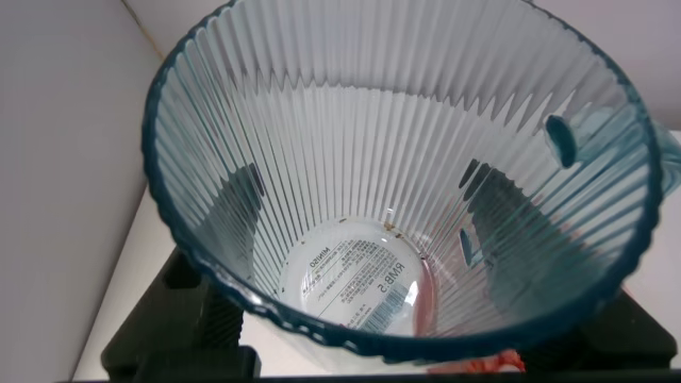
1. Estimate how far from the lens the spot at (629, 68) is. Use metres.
0.347 meters.
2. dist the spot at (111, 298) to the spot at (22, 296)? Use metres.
0.080 meters.
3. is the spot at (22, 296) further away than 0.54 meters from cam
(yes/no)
No.
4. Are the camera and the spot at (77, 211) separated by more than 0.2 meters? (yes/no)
Yes.
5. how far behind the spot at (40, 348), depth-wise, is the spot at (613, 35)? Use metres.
0.047 meters.
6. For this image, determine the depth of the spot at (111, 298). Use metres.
0.331 meters.
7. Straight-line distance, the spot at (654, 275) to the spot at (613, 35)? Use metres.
0.222 meters.
